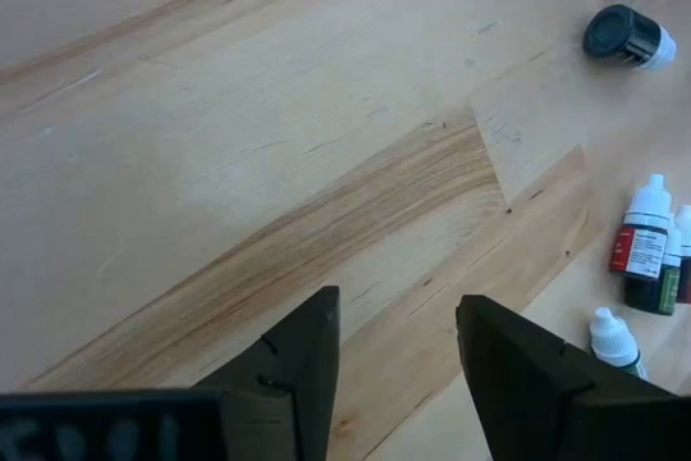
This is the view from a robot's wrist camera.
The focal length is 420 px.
> how far ahead along the gripper direction is the white cap @ (613, 345)
Measure in inches. Roughly is fine. Say it as you would aloud.
Two inches.
> What horizontal-and-vertical displacement aligns the gripper with the white cap @ (613, 345)? Measure in inches. Roughly is fine. Say it as you would aloud.
Right: four inches / down: two inches.
> How far does the TCP still need to travel forward to reach the level of the red-labelled bottle @ (639, 247)? Measure in inches. Roughly is fine. Say it as you would aloud.
Three inches.
> Measure the sideways offset of the red-labelled bottle @ (639, 247) from the jaws. Measure in inches. Roughly is fine. Say it as you would aloud.
Right: four inches.
